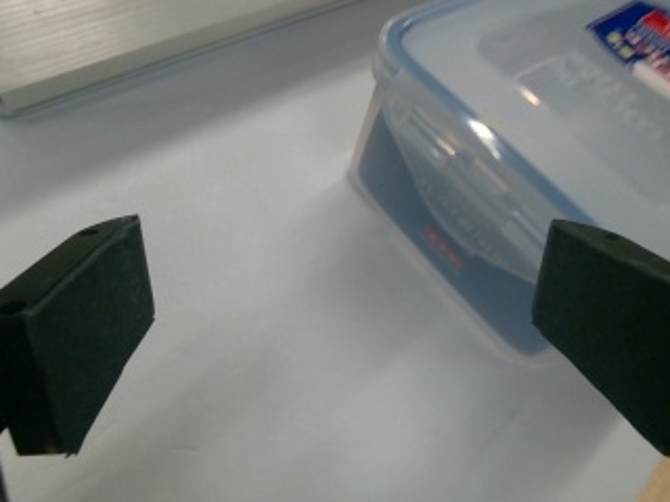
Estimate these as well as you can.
From the lens, pixel <107, 132> is about 0.18 meters away.
A straight line from pixel <507, 72> to pixel <162, 419> would be 0.15 meters long.
The camera depth at pixel <262, 132> is 0.20 meters.
The camera sees pixel <162, 419> at a depth of 0.14 meters.
In camera coordinates, pixel <507, 72> has a depth of 0.15 meters.
The camera depth at pixel <645, 72> is 0.16 meters.
Pixel <222, 354> has a depth from the camera of 0.15 meters.
